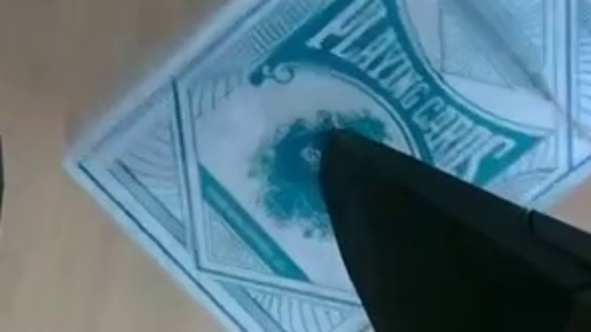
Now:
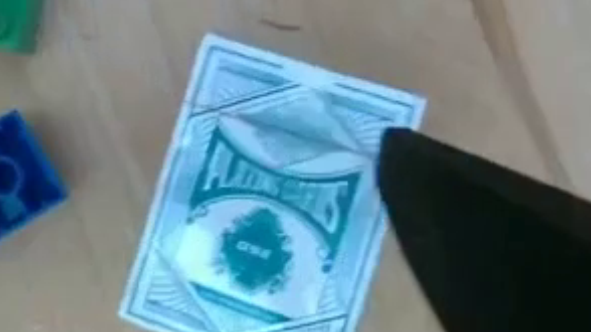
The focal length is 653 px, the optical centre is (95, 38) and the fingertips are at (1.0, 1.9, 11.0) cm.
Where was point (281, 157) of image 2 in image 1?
[450, 57]
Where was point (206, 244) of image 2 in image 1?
[258, 126]
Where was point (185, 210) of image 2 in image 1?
[259, 59]
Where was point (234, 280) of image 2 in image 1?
[265, 194]
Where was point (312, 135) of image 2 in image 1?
[518, 52]
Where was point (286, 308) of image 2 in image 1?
[312, 265]
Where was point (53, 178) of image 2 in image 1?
out of view
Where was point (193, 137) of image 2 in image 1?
out of view
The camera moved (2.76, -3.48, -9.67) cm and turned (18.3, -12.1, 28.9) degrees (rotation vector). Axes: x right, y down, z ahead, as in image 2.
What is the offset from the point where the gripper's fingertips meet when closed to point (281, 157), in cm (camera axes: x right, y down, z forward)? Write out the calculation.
Match in image 1: (450, 57)
Lens distortion: small
With the camera's turn undone = (450, 57) rotated by (-18.3, 12.1, -28.9) degrees = (671, 36)
Shift in x = 671 - 281 = 390 px
Pixels from centre = 671 - 95 = 576 px
Depth = (focal length * move right - pixels from centre * move ahead) / shift = (653 * 2.76 - 576 * (-9.67)) / 390 = (1802.28 - (-5569.92)) / 390 = 7372.2 / 390 = 18.9 cm
Right of the camera = (x - centre x) * depth / focal length = (281 - 95) * 18.9 / 653 = 5.4 cm
Down from the camera = (y - centre y) * depth / focal length = (157 - 38) * 18.9 / 653 = 3.4 cm
Offset = (right, down, depth) - fingertips = (5.4, 3.4, 18.9) - (1.0, 1.9, 11.0) = (4.4, 1.5, 7.9) cm
If I closed now, would that point be between the fingertips? no
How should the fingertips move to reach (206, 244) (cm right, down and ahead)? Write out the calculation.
Match in image 1: (258, 126)
Lens distortion: small
With the camera's turn undone = (258, 126) rotated by (-18.3, 12.1, -28.9) degrees = (515, 216)
Shift in x = 515 - 206 = 309 px
Pixels from centre = 515 - 95 = 420 px
Depth = (focal length * move right - pixels from centre * move ahead) / shift = (653 * 2.76 - 420 * (-9.67)) / 309 = (1802.28 - (-4061.4)) / 309 = 5863.68 / 309 = 19.0 cm
Right of the camera = (x - centre x) * depth / focal length = (206 - 95) * 19.0 / 653 = 3.2 cm
Down from the camera = (y - centre y) * depth / focal length = (244 - 38) * 19.0 / 653 = 6.0 cm
Offset = (right, down, depth) - fingertips = (3.2, 6.0, 19.0) - (1.0, 1.9, 11.0) = (2.2, 4.1, 8.0) cm
If I closed now, would that point be between the fingertips? no
